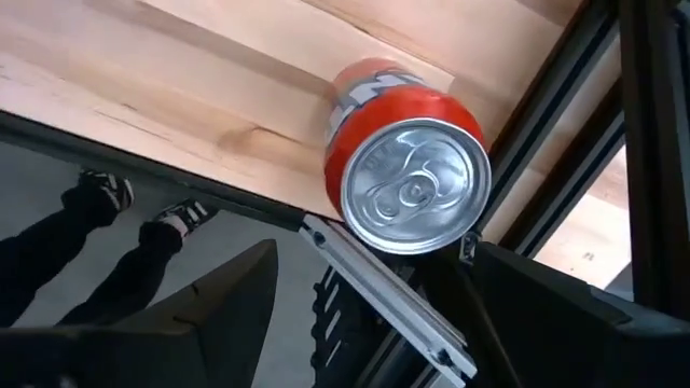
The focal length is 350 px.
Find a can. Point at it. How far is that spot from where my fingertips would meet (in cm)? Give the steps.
Where the fingertips would meet: at (385, 253), depth ≈ 10.9 cm
Can: at (408, 168), depth ≈ 11.9 cm
Forward = object depth - fingertip depth = 11.9 - 10.9 = 1.0 cm
Right of the fingertips ≈ 0.9 cm
Down from the fingertips ≈ -2.7 cm
Distance = √(forward² + right² + down²) = √(1.0² + 0.9² + (-2.7)²) = 3.0 cm
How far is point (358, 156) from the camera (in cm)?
11.6
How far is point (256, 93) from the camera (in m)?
0.222
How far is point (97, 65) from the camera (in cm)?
20.7
